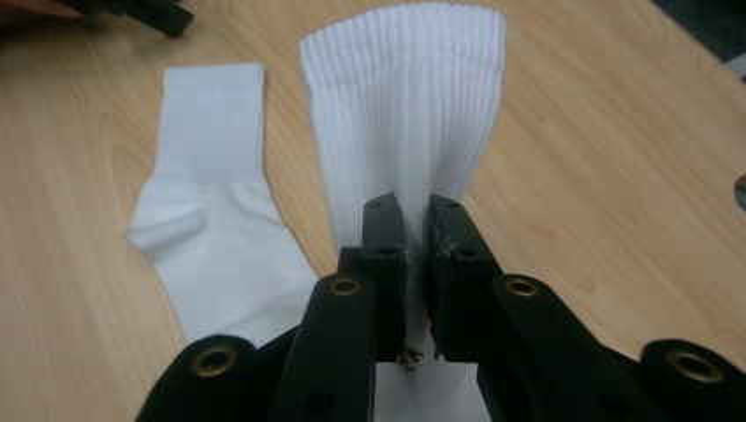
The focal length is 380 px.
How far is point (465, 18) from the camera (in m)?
0.111
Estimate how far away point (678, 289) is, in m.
0.255
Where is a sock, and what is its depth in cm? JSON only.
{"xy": [210, 234], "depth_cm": 23.8}
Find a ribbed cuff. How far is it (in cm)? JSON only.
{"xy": [210, 136], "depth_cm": 26.5}
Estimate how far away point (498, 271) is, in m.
0.077
